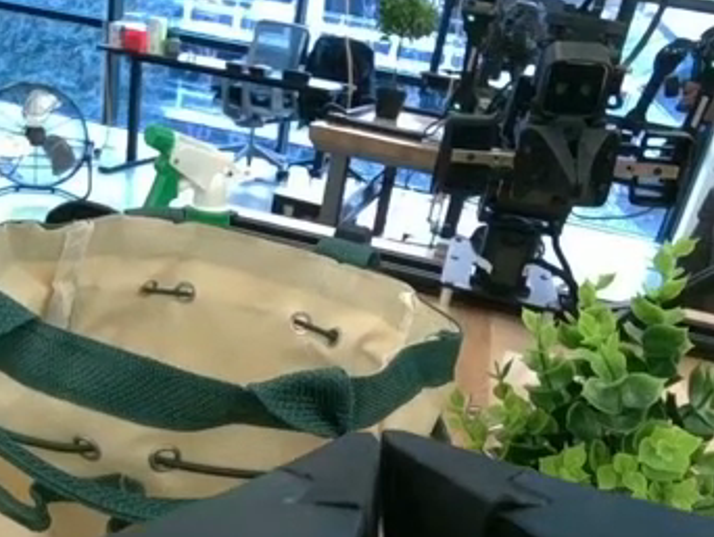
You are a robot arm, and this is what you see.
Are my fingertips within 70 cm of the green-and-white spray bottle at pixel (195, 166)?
Yes.
